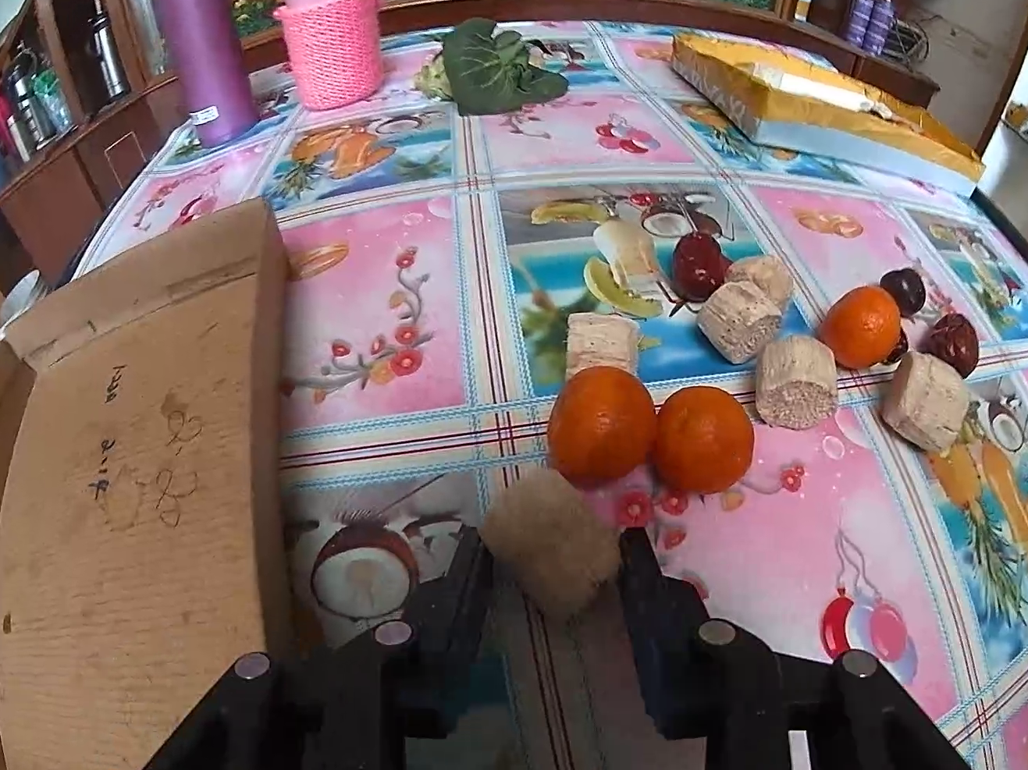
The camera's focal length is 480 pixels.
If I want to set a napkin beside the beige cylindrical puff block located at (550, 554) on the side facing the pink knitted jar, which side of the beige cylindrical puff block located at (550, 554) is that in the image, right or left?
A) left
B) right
A) left

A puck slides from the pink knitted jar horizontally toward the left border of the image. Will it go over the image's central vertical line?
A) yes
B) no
B) no

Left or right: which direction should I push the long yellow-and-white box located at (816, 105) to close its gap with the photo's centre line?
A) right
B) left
B) left

